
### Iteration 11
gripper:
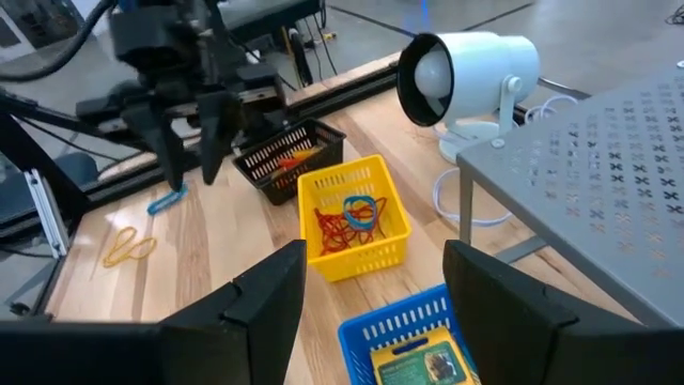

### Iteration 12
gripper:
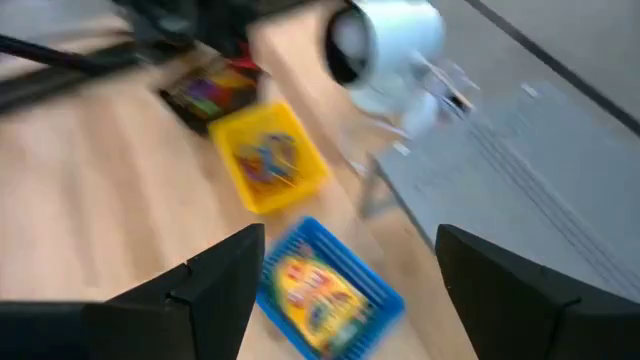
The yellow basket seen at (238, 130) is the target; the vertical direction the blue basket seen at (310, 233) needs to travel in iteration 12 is up.
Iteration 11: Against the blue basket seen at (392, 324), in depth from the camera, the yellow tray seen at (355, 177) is farther.
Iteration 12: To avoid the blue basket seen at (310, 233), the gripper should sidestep right.
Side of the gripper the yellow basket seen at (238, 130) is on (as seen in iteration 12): left
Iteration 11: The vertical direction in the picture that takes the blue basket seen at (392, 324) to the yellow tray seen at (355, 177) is up.
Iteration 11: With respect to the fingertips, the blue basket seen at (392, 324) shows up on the right side of the frame.
